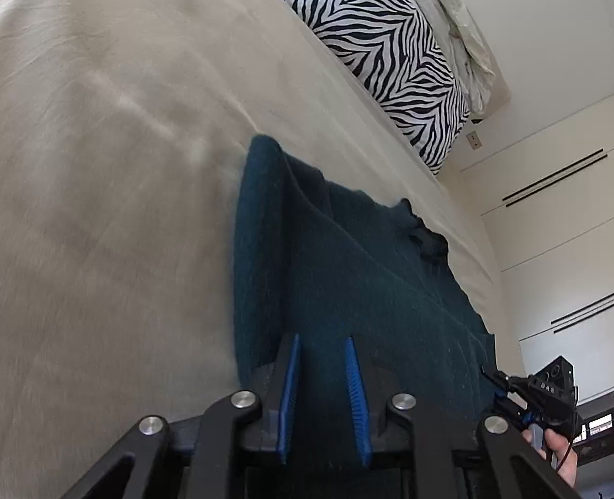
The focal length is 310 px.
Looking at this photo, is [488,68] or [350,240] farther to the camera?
[488,68]

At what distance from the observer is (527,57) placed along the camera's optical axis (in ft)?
4.312

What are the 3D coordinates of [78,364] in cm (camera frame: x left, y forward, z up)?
(6.3, 6.2, -3.1)

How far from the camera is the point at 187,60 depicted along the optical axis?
153mm

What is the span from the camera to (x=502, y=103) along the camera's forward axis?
1.642m

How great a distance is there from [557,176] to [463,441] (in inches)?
95.14

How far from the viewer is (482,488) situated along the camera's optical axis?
0.045m

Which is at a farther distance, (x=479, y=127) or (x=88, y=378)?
(x=479, y=127)

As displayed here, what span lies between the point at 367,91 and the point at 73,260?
0.627 meters

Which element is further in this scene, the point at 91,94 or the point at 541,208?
the point at 541,208

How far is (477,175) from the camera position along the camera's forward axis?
213.5 centimetres

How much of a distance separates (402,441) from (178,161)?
0.131 metres

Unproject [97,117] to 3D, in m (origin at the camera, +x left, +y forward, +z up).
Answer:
(0.083, 0.092, 0.052)

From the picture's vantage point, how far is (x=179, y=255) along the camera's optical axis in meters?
0.106

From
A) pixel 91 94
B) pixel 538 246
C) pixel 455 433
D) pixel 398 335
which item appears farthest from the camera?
pixel 538 246

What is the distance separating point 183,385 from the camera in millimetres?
87

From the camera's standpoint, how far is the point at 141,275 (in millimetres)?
91

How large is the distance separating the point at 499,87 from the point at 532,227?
38.46 inches

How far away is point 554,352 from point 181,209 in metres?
1.982

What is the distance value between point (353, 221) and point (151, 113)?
0.148 m

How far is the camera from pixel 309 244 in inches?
6.26

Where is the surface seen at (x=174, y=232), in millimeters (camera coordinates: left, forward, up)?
(50, 108, 7)

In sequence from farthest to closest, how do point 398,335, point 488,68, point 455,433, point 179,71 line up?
1. point 488,68
2. point 398,335
3. point 179,71
4. point 455,433
